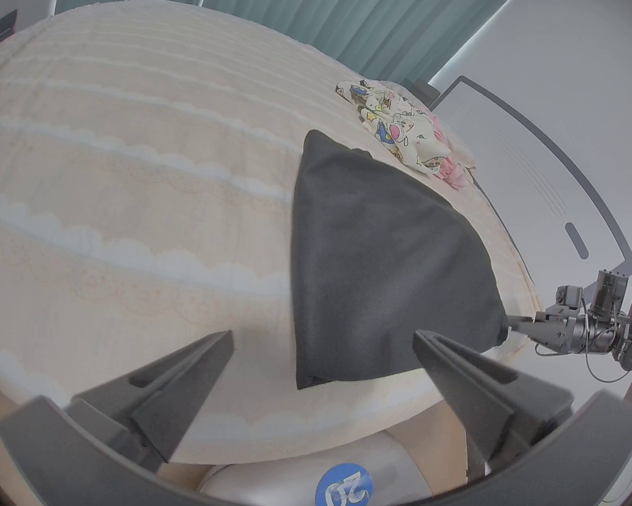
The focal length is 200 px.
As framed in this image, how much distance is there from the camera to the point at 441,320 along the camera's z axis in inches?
6.46

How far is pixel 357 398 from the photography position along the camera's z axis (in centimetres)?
11.0

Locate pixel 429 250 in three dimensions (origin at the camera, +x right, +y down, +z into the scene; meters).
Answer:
(0.112, -0.001, 0.183)

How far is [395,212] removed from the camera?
18.0cm

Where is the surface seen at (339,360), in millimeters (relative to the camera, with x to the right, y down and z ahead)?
(13, 61, 108)

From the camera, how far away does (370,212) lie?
0.538 ft

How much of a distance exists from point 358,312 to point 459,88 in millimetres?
1640

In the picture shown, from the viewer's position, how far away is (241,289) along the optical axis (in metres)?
0.105

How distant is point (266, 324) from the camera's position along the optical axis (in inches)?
4.07

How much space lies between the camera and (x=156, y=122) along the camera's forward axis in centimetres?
12.0

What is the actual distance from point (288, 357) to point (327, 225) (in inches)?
3.42

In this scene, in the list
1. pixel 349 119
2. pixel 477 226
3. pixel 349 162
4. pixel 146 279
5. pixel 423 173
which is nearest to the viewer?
pixel 146 279

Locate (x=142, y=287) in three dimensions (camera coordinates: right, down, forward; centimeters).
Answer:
(-8.3, 1.8, 7.9)

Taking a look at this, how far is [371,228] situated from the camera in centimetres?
15.7

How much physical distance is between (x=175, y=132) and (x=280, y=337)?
17.1 cm

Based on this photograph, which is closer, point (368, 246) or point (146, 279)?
point (146, 279)

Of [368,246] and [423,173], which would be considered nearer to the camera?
[368,246]

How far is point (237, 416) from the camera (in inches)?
3.09

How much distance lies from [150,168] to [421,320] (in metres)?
0.229

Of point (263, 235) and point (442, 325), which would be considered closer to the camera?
point (263, 235)

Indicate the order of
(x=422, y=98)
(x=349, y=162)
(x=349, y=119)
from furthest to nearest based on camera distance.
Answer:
(x=422, y=98) → (x=349, y=119) → (x=349, y=162)

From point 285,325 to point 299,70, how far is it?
1.792 ft

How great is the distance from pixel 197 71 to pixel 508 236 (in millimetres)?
1121
